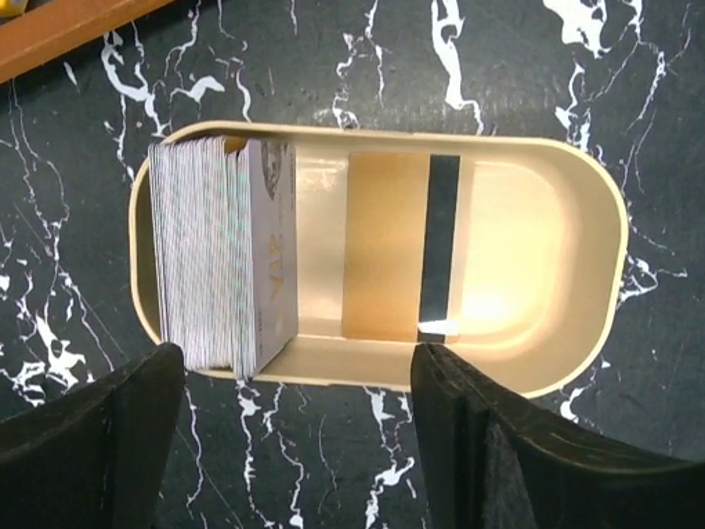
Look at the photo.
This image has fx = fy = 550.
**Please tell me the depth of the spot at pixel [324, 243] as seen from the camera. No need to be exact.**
25cm.

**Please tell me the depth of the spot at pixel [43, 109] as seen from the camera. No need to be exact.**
24cm.

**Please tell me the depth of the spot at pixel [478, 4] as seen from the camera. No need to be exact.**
23cm.

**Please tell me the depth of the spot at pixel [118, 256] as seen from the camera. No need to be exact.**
26cm.

